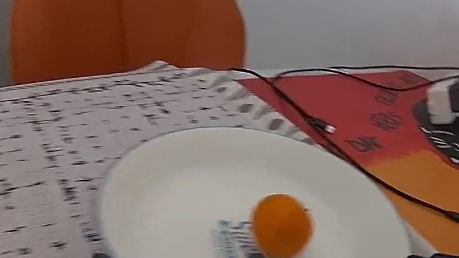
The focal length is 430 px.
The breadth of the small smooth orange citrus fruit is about 3.7 cm.
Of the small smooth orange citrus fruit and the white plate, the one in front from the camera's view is the small smooth orange citrus fruit.
